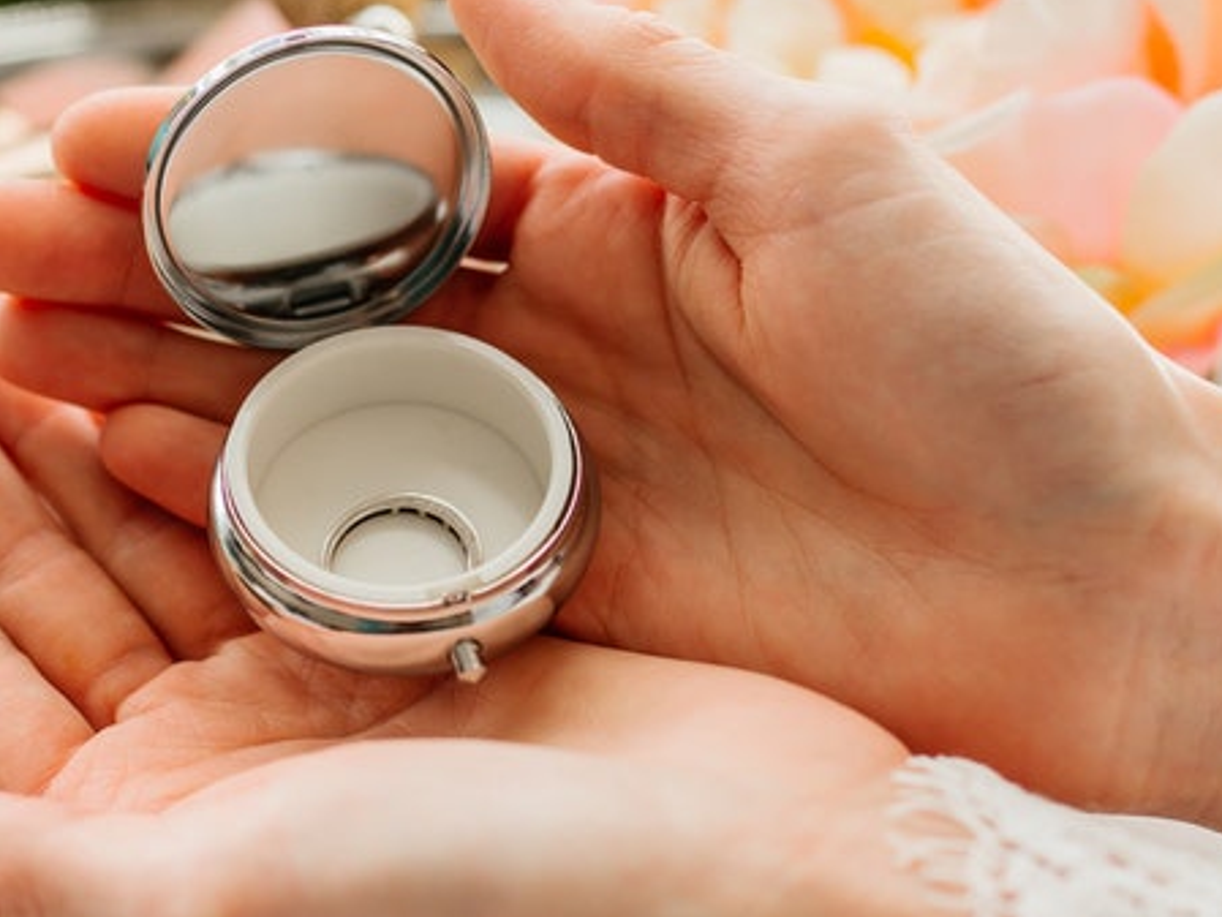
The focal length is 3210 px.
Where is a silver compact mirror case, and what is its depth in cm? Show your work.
Position in the image: (366, 398)
Opposite edges: (278, 39), (447, 670)
Size in the image = sqrt((447 - 278)^2 + (670 - 39)^2) = 653 px
Physical size ≈ 8.1 cm
Depth = focal length * physical size / size in the image = 3210 * 8.1 / 653 = 39.8 cm
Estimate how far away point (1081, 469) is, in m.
0.367
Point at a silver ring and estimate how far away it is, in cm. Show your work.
Position in the image: (409, 510)
Opposite edges: (338, 523), (474, 526)
Size in the image = sqrt((474 - 338)^2 + (526 - 523)^2) = 136 px
Physical size ≈ 1.7 cm
Depth = focal length * physical size / size in the image = 3210 * 1.7 / 136 = 40.1 cm
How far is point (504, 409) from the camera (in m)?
0.398
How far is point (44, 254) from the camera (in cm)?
40.6
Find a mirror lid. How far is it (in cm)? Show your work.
Position in the image: (314, 186)
Opposite edges: (156, 273), (472, 99)
Size in the image = sqrt((472 - 156)^2 + (273 - 99)^2) = 361 px
Physical size ≈ 4.5 cm
Depth = focal length * physical size / size in the image = 3210 * 4.5 / 361 = 40.0 cm
